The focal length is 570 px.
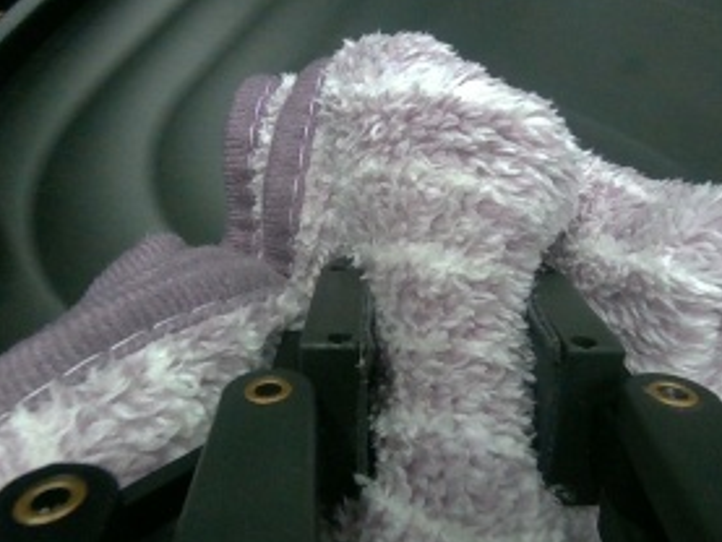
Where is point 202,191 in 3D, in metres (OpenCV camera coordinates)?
(-0.082, -0.041, 0.296)

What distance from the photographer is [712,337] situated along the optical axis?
9.1 centimetres

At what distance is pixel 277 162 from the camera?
11.7cm

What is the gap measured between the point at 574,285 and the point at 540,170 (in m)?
0.023

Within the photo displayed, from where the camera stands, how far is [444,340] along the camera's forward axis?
8.5cm

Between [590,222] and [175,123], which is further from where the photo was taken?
[175,123]

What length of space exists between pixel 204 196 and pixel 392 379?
23.2cm

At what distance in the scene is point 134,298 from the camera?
9.8 centimetres

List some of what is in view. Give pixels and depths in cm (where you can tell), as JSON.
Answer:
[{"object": "fluffy purple-and-white cloth", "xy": [441, 136], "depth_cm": 9.3}, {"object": "tray", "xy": [673, 84]}]

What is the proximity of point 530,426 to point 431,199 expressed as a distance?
3.8cm

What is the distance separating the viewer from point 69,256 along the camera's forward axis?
26.6 cm

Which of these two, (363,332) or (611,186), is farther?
(611,186)

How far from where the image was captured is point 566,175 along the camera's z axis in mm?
93

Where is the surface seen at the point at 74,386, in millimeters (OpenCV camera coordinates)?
(-45, 18, 90)

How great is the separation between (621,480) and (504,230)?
0.039 meters

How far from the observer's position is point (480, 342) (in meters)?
0.084

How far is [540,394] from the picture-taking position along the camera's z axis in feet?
0.263

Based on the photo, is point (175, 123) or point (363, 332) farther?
point (175, 123)
